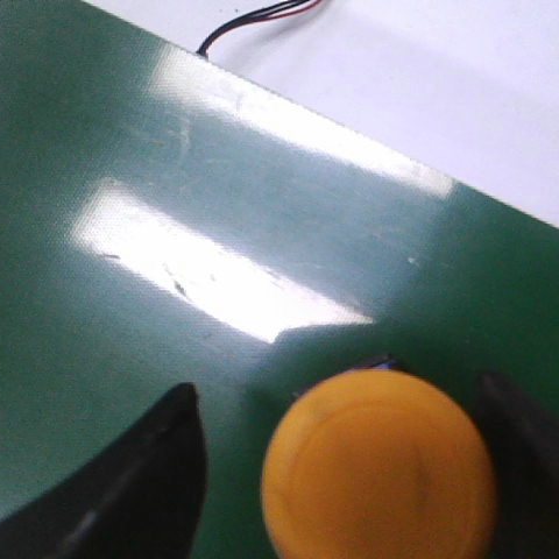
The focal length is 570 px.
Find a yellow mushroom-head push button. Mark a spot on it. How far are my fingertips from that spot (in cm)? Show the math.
Where the fingertips would meet: pixel (346, 423), depth ≈ 11.7 cm
Yellow mushroom-head push button: pixel (377, 472), depth ≈ 9.5 cm
Ahead = object depth − fingertip depth = 9.5 − 11.7 = -2.2 cm
Right of the fingertips ≈ 0.5 cm
Down from the fingertips ≈ 0.2 cm
Distance = √(ahead² + right² + down²) = √((-2.2)² + 0.5² + 0.2²) = 2.3 cm
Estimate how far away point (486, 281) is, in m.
0.170
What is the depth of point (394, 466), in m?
0.096
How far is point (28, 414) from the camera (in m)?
0.167
